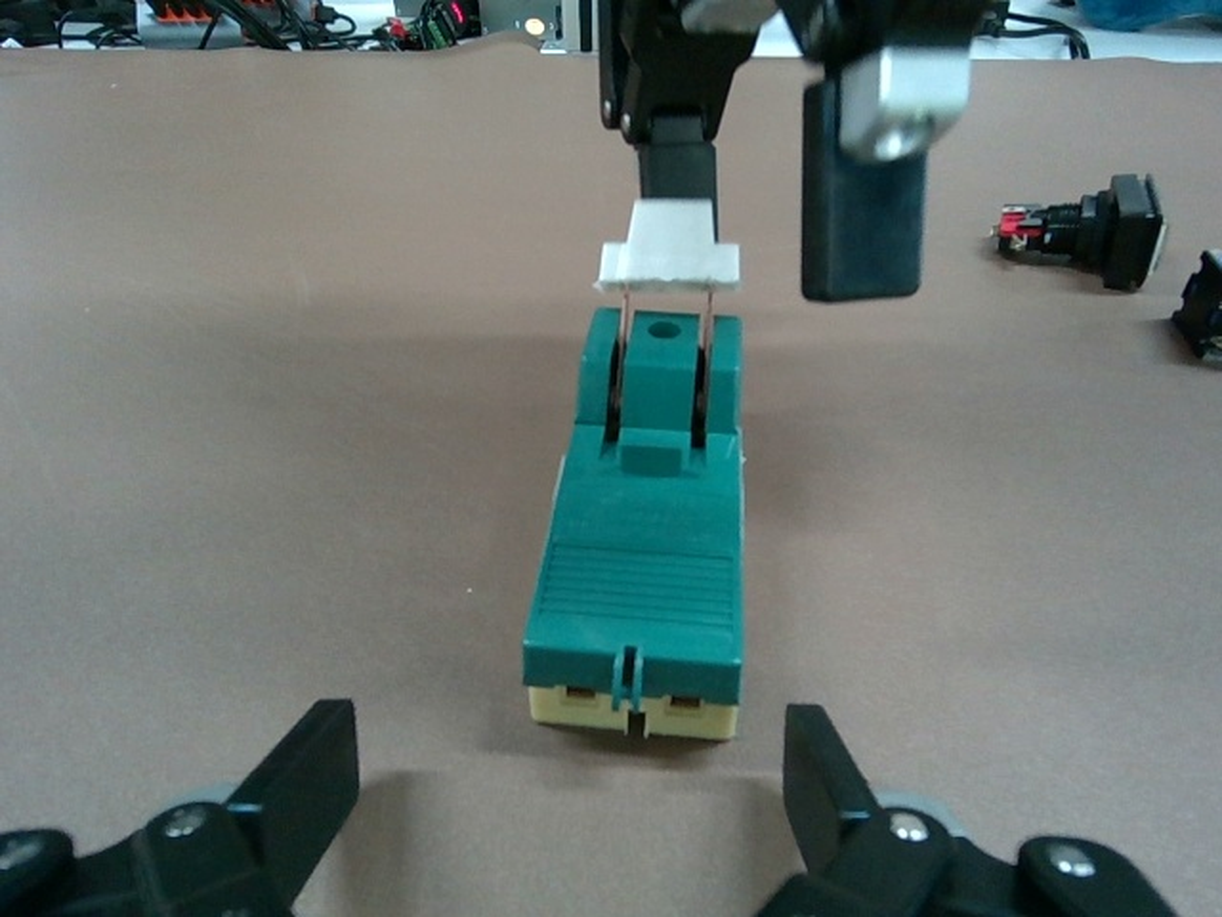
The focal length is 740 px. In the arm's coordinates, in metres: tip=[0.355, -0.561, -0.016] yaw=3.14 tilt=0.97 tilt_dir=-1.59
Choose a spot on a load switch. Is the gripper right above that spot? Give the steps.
Load switch: pixel (640, 554)
Where the gripper would land: (570, 746)
Error right in the image ≈ 0.016 m
Error up in the image ≈ 0.024 m
Image right, in the arm's axes = (cos(yaw), sin(yaw)) = (cos(3.14), sin(3.14)) = (-1.000, 0.002)
Image up, in the arm's axes = (-sin(yaw), cos(yaw)) = (-0.002, -1.000)
Move = error right × image right + error up × image up = 0.016 × (-1.000, 0.002) + 0.024 × (-0.002, -1.000) = (-0.016, -0.024) m
New position = tip + move = (0.355, -0.561) + (-0.016, -0.024) = (0.339, -0.585) m
Distance to move = √((-0.016)² + (-0.024)²) = 0.029 m
Lined up (within 0.02 m)? 0.029 ≥ 0.02, so no
